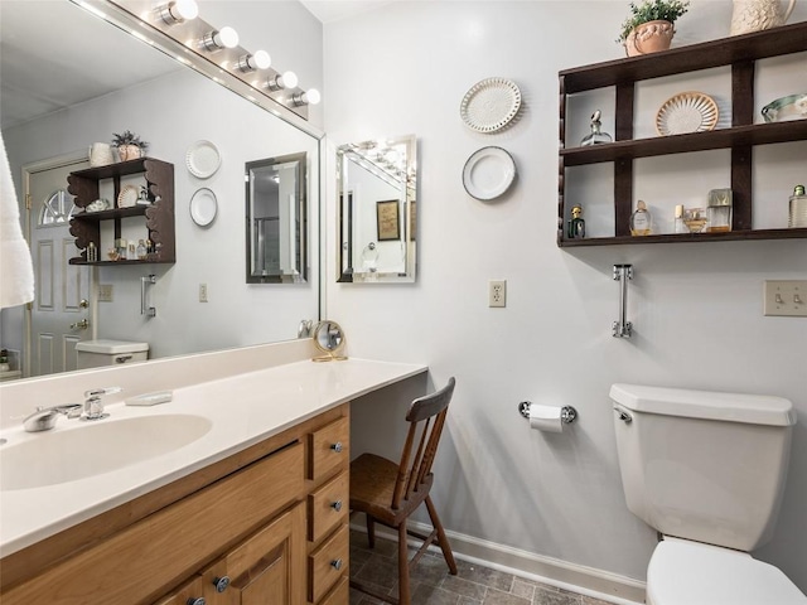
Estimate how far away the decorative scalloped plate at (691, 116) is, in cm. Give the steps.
Opposite edges: (655, 119), (719, 111)
True size ≈ 22.0 cm
Size in pixels = √((719 − 655)² + (119 − 111)²) = 64 px
Focal length ≈ 390 px
Depth = focal length × true size / size in pixels = 390 × 22.0 / 64 = 134.1 cm
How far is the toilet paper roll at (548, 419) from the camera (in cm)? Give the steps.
Opposite edges: (528, 417), (561, 417)
True size ≈ 12.6 cm
Size in pixels = 561 − 528 = 33 px
Depth = focal length × true size / size in pixels = 390 × 12.6 / 33 = 148.9 cm
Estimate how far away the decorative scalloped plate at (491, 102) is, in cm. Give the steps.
Opposite edges: (460, 105), (522, 105)
True size ≈ 25.4 cm
Size in pixels = 522 − 460 = 62 px
Depth = focal length × true size / size in pixels = 390 × 25.4 / 62 = 159.8 cm
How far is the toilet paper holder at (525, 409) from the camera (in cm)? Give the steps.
Opposite edges: (518, 409), (578, 415)
True size ≈ 23.1 cm
Size in pixels = √((578 − 518)² + (415 − 409)²) = 60 px
Depth = focal length × true size / size in pixels = 390 × 23.1 / 60 = 150.2 cm
